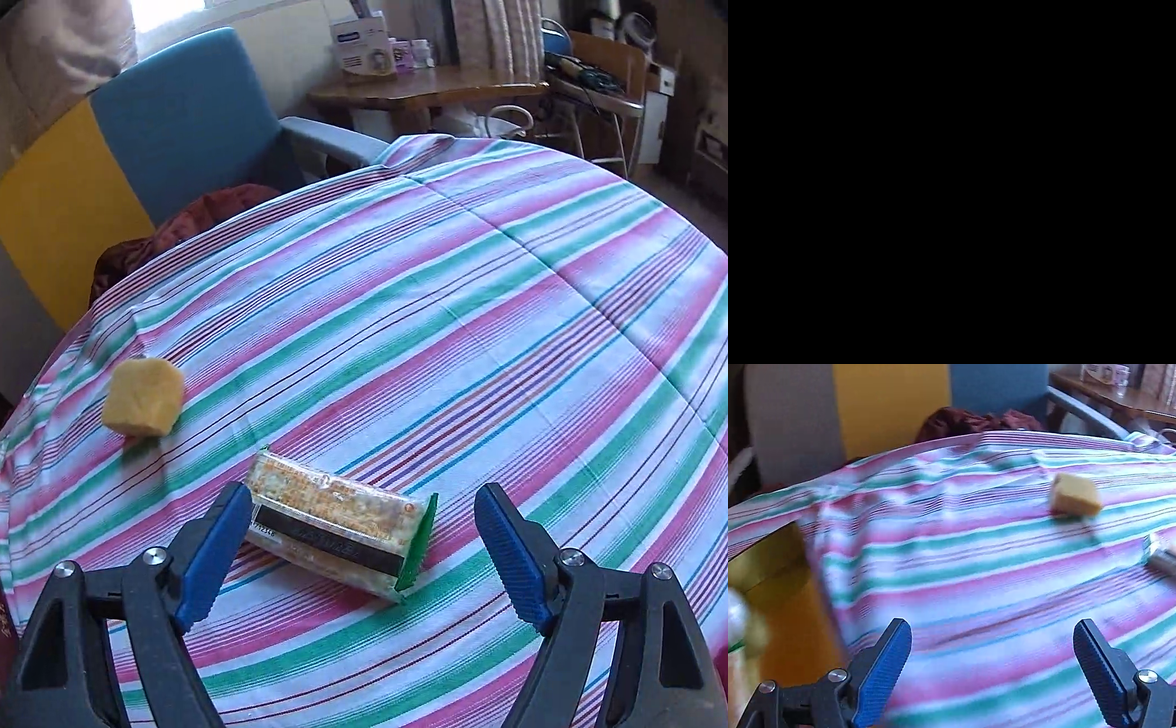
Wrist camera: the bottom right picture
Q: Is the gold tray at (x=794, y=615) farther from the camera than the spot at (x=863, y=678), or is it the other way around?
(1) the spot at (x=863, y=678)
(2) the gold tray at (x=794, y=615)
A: 2
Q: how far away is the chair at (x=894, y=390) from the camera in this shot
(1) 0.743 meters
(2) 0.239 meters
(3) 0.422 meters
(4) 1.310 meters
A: 1
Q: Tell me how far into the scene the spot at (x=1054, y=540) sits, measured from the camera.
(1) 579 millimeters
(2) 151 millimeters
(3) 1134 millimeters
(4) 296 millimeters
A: 4
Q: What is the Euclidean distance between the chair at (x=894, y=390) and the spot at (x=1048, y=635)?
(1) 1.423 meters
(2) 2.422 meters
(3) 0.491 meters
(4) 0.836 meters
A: 4
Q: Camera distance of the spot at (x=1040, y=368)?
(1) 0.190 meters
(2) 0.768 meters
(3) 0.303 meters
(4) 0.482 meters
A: 2
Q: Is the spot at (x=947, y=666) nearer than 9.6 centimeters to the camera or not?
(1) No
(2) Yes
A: 1
